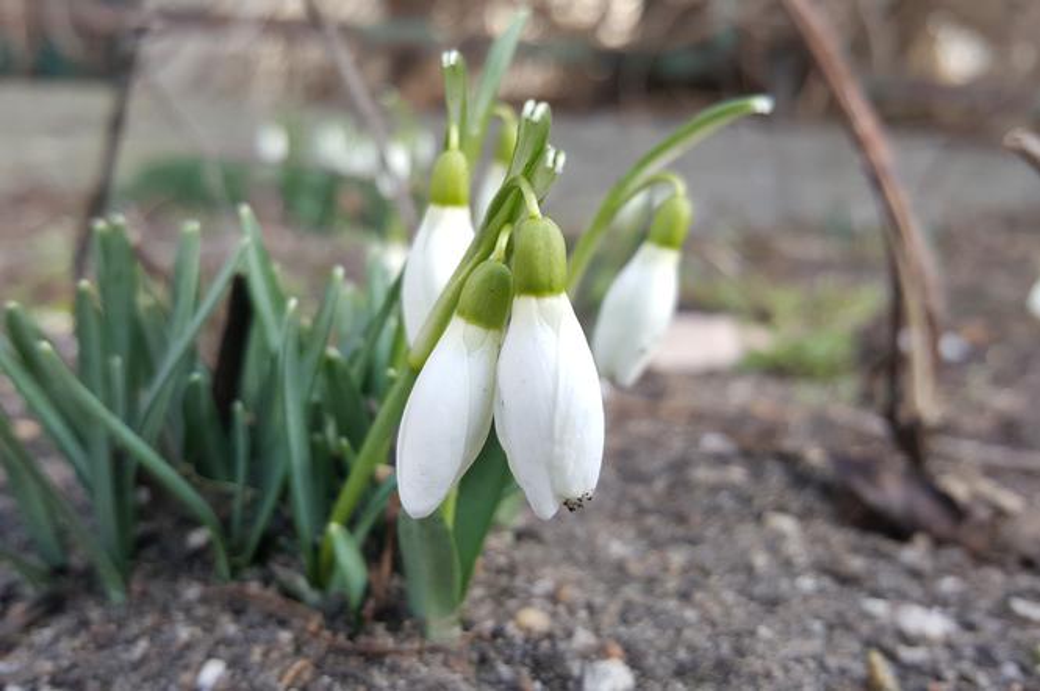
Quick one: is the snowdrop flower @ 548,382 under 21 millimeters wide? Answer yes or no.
yes
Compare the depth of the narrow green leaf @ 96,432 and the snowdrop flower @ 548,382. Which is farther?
narrow green leaf
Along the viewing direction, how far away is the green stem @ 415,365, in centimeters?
14.9
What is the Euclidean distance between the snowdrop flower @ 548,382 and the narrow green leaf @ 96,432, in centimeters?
6.1
